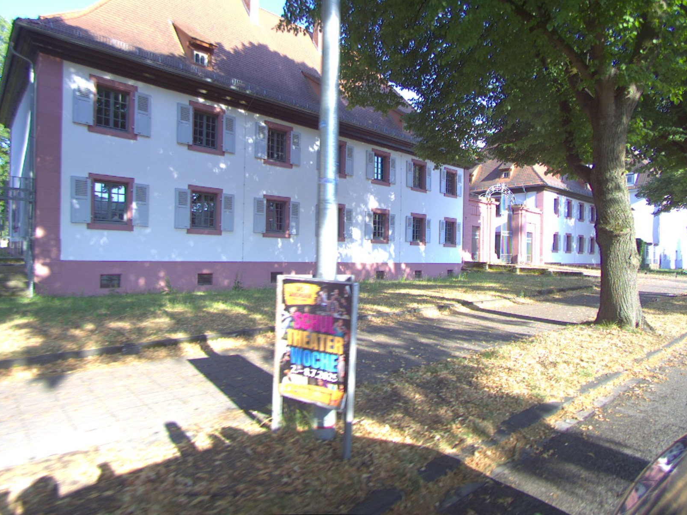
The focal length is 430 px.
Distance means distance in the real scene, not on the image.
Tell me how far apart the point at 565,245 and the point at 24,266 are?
39279 mm

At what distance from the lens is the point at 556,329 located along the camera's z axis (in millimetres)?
7762

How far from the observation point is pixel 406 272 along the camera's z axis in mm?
23389

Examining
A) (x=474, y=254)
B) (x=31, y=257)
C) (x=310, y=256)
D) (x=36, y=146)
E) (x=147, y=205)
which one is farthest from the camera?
(x=474, y=254)

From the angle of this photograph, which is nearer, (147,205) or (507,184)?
(147,205)

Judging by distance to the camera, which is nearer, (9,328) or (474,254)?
(9,328)

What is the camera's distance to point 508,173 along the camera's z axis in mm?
42332

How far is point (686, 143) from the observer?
15.3 meters

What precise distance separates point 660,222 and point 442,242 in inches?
2177

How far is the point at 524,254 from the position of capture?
3322cm

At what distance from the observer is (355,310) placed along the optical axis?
337 inches

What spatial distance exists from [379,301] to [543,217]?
30.2 meters

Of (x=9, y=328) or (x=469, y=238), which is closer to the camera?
(x=9, y=328)

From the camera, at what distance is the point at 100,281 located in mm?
13068

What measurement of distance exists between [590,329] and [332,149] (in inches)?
254

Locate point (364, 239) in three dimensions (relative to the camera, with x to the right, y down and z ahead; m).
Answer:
(1.01, -0.87, 21.16)

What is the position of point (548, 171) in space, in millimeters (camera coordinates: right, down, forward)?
(4433, -1792, 9501)

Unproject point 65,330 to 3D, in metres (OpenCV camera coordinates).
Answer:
(-3.94, 0.99, 5.83)

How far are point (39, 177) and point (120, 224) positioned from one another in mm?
2529

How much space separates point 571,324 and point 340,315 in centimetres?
423

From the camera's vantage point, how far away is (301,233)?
1848cm

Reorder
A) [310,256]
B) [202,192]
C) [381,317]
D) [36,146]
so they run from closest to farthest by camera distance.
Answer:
[381,317], [36,146], [202,192], [310,256]

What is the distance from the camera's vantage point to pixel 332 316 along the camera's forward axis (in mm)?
7903
